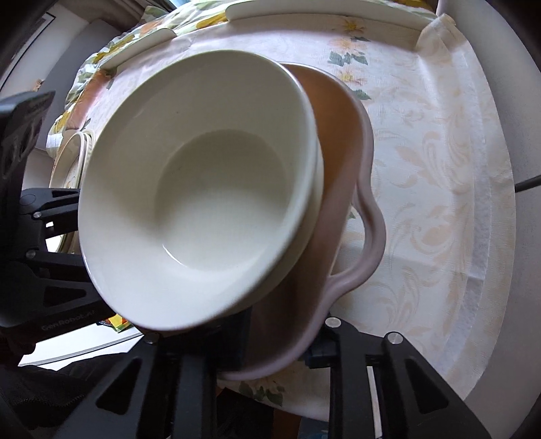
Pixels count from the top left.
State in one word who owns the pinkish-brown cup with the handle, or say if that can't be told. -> Unknown
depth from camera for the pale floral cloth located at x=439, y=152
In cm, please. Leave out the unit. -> 10.5
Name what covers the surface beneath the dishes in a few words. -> A pale tablecloth
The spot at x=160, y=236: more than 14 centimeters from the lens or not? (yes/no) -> no
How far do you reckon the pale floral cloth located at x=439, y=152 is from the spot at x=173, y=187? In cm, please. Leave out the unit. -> 18.2
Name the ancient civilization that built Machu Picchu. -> The Inca
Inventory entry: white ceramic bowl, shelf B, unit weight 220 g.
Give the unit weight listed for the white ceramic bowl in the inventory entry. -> 220 g
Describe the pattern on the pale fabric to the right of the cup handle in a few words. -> Flowers and leaves
